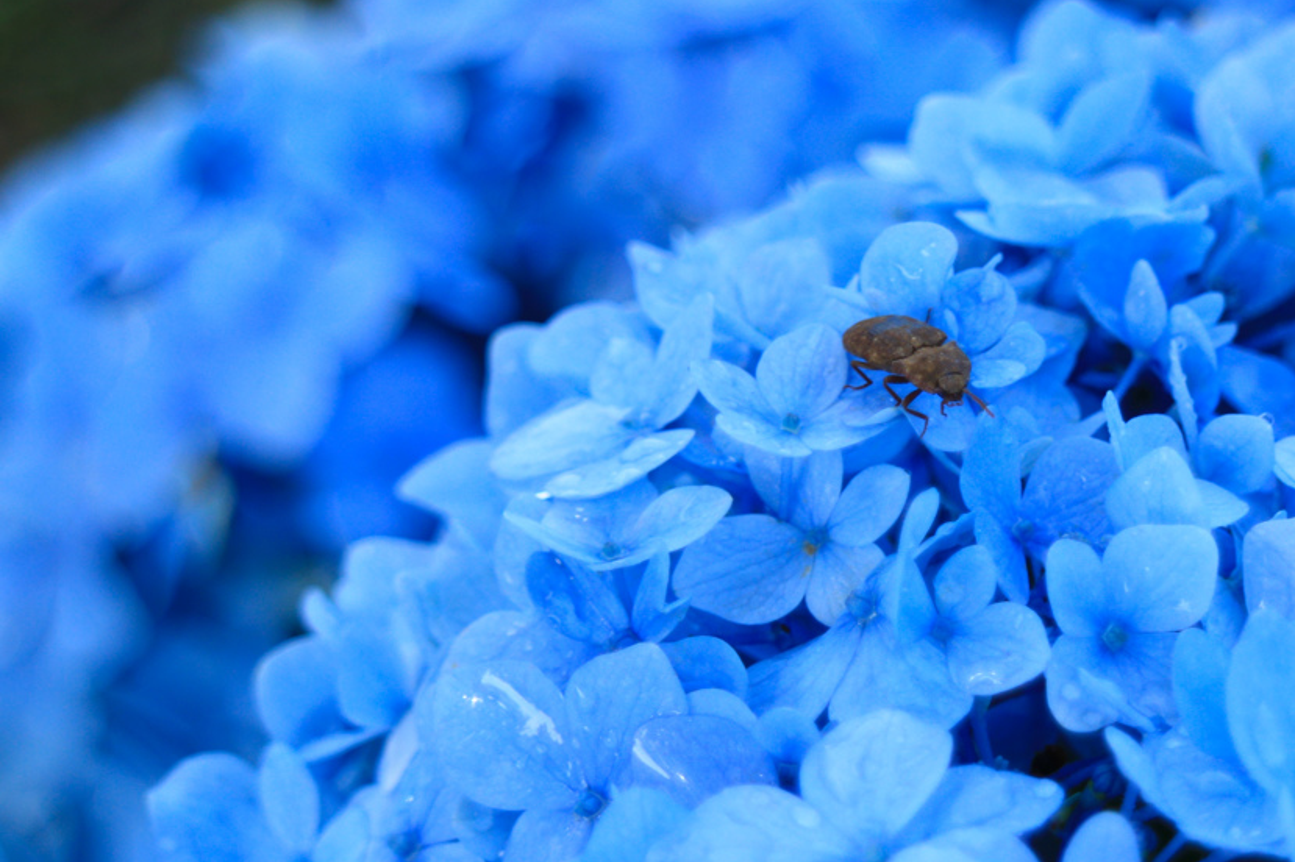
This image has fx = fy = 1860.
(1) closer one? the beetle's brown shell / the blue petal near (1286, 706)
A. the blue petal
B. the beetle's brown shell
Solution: A
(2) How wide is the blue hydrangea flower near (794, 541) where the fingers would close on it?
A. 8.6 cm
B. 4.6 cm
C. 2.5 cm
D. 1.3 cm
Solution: C
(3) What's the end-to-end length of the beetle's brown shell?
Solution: 1.1 cm
